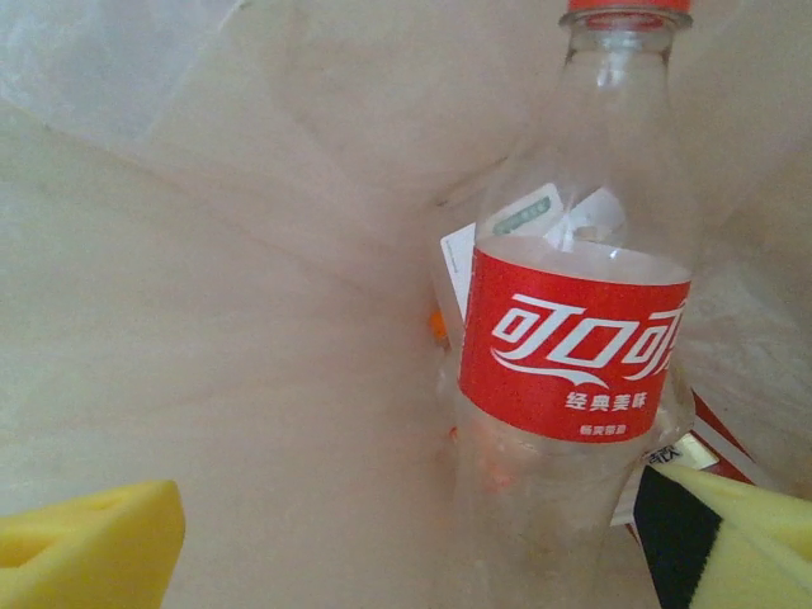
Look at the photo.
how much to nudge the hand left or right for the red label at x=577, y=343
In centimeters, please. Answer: That's 4 cm right.
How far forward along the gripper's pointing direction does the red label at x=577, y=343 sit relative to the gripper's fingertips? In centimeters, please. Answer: The red label at x=577, y=343: 4 cm.
